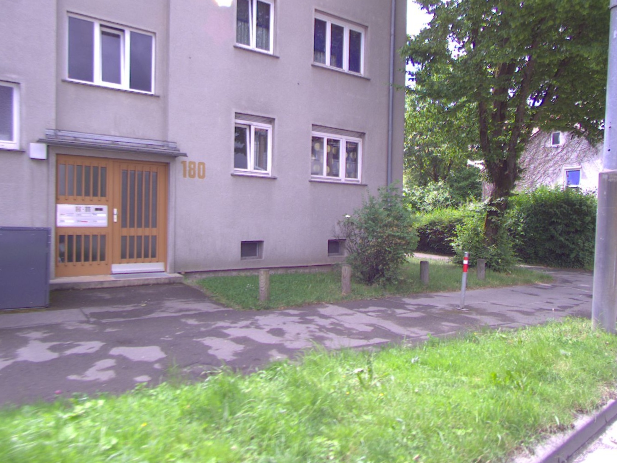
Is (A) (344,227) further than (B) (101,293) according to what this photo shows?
Yes

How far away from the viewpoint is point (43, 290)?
19.8 feet

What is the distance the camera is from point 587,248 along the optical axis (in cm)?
1495

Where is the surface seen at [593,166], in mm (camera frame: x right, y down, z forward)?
(19120, -4205, 31477)

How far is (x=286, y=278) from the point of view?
320 inches

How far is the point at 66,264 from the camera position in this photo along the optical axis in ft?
43.8

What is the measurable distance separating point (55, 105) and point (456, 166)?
131 ft

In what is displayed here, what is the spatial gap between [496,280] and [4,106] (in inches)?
390

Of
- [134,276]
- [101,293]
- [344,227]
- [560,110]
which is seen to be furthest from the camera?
[560,110]

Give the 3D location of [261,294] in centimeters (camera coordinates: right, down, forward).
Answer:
(-72, 92, 697)

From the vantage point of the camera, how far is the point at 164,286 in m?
7.75

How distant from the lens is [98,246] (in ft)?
26.2

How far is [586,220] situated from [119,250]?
13963 mm

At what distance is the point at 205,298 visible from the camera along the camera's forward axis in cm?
704

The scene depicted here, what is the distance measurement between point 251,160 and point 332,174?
2256 mm

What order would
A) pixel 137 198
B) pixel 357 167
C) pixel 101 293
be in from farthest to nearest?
pixel 357 167
pixel 137 198
pixel 101 293

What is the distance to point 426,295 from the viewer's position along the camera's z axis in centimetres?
813

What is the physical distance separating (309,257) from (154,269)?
360cm

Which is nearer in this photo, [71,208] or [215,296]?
[215,296]

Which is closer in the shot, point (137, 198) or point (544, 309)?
point (544, 309)

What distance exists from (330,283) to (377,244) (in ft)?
3.60

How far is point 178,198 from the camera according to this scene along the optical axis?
28.8 feet

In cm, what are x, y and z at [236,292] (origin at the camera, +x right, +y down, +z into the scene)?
(-116, 94, 731)
